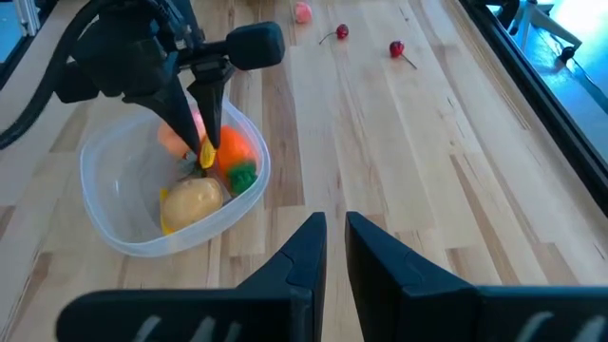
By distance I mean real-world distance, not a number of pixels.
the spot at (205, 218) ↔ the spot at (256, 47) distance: 0.154 metres
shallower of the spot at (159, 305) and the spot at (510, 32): the spot at (159, 305)
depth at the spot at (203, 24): 0.521 metres
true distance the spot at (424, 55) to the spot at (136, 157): 0.434 metres
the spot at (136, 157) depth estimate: 0.355 metres
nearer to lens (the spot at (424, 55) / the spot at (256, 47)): the spot at (256, 47)
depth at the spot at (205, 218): 0.279 metres
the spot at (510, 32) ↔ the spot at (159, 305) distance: 0.656 metres
